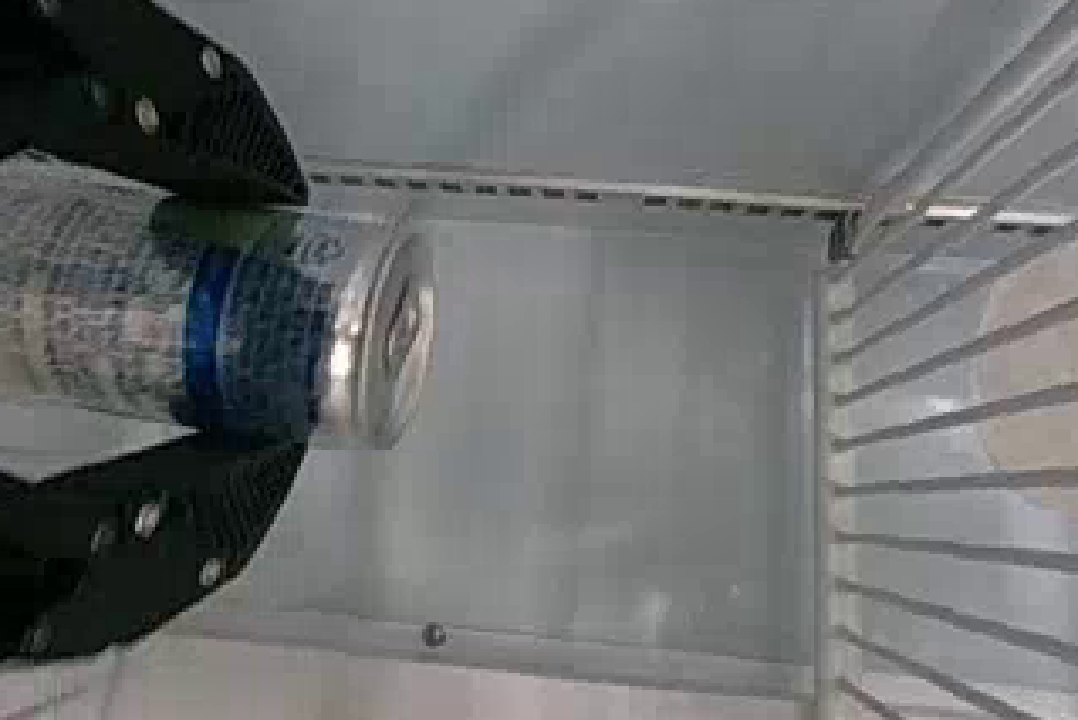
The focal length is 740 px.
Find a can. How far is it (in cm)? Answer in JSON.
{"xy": [136, 305], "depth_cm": 15.5}
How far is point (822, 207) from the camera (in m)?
0.294
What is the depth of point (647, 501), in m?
0.305
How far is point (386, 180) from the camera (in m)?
0.307
